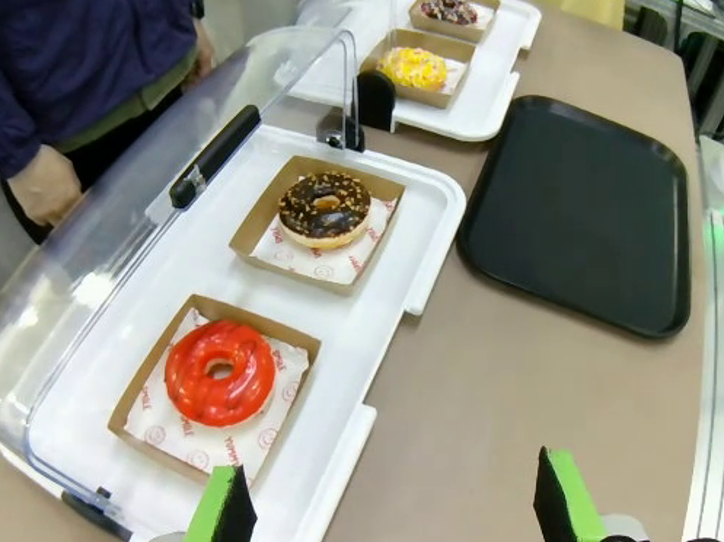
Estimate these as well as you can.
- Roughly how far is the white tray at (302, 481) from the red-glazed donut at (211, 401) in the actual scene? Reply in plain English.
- About 9.4 cm, straight-line.
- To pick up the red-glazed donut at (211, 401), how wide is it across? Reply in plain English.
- About 9.0 cm across.
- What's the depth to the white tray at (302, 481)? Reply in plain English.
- I'd estimate 39.6 cm.
